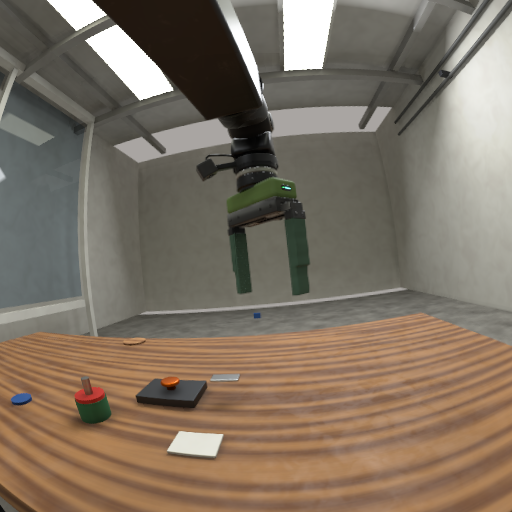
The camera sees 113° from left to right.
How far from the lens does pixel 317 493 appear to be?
0.208m

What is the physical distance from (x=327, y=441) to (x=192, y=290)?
722.0cm

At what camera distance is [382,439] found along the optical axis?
283 millimetres

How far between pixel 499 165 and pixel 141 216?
8716 millimetres

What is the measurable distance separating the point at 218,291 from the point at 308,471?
703.2cm

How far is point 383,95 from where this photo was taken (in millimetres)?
4614

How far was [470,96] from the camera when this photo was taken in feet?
8.371

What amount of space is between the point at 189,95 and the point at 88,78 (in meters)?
5.150

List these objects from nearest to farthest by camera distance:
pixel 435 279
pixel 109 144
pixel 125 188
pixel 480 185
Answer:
pixel 480 185 → pixel 435 279 → pixel 109 144 → pixel 125 188

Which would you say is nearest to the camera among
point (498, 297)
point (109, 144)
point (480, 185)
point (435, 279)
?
point (498, 297)

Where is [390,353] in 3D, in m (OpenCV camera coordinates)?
(0.364, 0.264, 0.600)

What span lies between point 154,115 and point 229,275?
4.621 m

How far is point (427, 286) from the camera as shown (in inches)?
201.62

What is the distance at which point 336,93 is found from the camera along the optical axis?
4.899m

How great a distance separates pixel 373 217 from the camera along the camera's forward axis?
6.781 meters

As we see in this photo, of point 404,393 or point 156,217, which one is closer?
point 404,393

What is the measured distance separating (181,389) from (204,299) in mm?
6879

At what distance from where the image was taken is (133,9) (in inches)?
4.23

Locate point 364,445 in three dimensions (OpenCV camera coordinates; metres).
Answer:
(0.157, 0.275, 0.281)

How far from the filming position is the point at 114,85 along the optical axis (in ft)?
12.105

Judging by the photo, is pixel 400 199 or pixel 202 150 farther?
pixel 202 150

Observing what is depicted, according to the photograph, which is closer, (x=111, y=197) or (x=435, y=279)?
(x=435, y=279)

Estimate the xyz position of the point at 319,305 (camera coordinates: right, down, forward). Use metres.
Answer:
(1.497, 1.167, 5.901)
